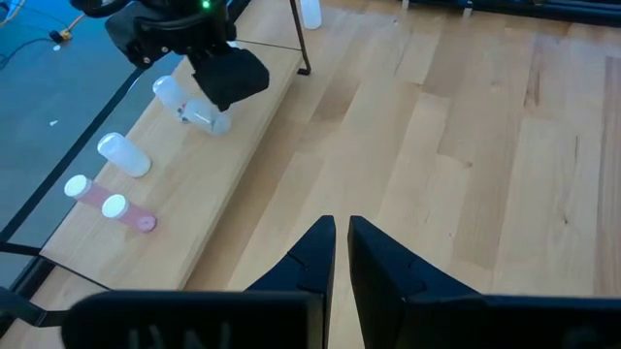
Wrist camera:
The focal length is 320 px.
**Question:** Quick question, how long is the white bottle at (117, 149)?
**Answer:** 66 mm

